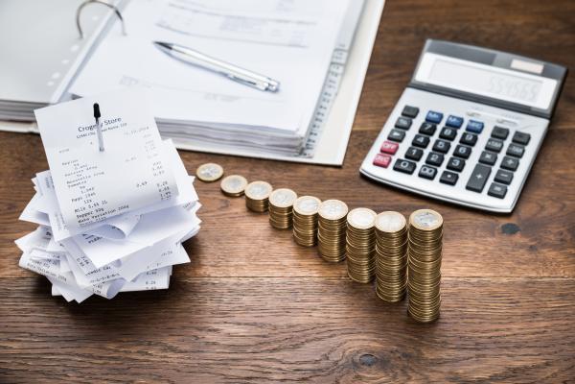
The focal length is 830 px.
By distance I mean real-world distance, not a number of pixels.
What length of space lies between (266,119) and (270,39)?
0.58 feet

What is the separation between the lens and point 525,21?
1.22 metres

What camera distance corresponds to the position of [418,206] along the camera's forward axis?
0.94 metres

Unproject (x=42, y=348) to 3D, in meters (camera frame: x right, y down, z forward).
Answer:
(-0.24, 0.15, 0.81)

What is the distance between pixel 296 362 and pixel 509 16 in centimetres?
69

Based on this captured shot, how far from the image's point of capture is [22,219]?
2.76ft

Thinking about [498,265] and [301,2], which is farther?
[301,2]

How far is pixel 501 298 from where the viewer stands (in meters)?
0.83

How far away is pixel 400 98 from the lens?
1062 millimetres

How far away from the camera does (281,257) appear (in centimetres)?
89

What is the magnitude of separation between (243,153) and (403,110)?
0.20 m

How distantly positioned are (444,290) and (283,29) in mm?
479

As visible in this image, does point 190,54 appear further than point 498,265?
Yes

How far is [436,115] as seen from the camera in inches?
39.5

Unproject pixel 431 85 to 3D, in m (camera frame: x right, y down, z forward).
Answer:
(0.18, -0.13, 1.05)

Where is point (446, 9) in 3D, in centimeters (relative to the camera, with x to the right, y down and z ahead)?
(24, -27, 126)

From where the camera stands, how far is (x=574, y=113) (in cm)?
105

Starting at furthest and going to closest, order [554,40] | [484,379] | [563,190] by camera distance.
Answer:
[554,40] > [563,190] > [484,379]

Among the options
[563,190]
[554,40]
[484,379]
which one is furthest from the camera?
[554,40]

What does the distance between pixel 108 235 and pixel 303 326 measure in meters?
0.21

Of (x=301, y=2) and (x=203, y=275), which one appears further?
(x=301, y=2)

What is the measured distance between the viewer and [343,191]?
0.96 meters

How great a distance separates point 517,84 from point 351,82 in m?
0.22
